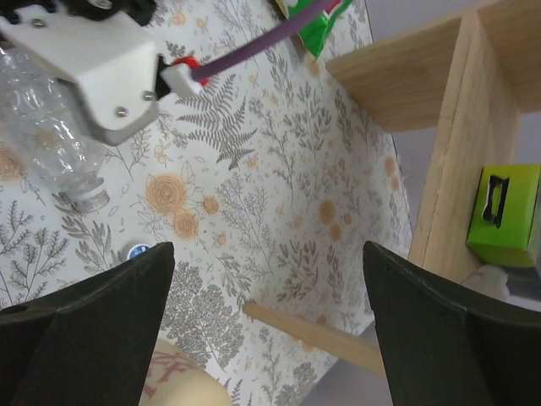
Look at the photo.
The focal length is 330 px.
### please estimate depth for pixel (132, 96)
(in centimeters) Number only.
17.6

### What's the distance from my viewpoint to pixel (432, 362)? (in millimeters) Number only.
85

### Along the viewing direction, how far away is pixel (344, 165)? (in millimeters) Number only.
555

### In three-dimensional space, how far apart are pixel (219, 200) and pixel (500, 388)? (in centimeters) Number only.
35.8

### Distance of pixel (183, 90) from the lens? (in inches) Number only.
7.5

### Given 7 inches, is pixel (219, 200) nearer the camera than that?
no

